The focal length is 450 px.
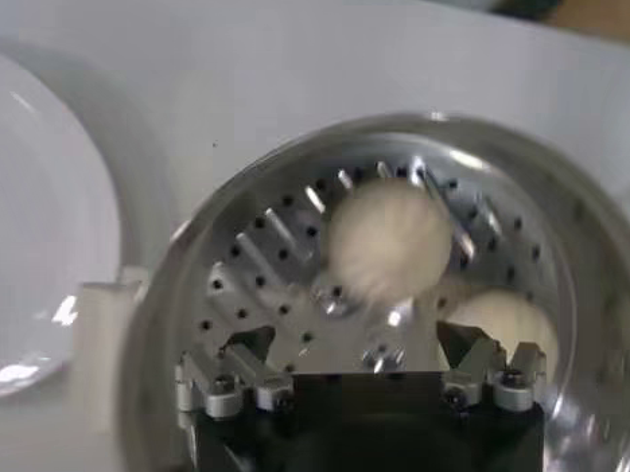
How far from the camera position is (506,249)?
0.294 meters

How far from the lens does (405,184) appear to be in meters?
0.262

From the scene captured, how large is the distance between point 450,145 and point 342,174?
0.226 ft

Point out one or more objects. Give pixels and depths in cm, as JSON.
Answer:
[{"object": "steamer", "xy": [583, 254], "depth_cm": 27.7}, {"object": "baozi", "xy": [389, 238], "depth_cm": 24.2}]

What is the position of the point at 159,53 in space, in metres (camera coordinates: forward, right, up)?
(0.400, -0.136, 0.161)

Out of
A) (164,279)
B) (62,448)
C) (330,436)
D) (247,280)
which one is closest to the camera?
(330,436)

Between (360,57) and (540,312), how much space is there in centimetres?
27.2

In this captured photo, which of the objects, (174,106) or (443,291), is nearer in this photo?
(443,291)

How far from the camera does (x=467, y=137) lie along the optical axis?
0.245 metres

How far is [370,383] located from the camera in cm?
16.5

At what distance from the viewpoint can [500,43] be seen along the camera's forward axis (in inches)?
16.23

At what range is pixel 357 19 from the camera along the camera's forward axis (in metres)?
0.403

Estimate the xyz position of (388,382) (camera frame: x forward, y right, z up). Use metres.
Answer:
(0.166, 0.028, -0.055)

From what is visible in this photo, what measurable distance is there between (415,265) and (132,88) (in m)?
0.307

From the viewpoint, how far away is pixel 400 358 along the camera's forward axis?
0.299 meters

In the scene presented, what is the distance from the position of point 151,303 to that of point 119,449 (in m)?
0.077

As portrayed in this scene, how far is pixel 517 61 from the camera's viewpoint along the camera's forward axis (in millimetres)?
416

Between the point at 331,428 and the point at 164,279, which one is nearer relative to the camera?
the point at 331,428
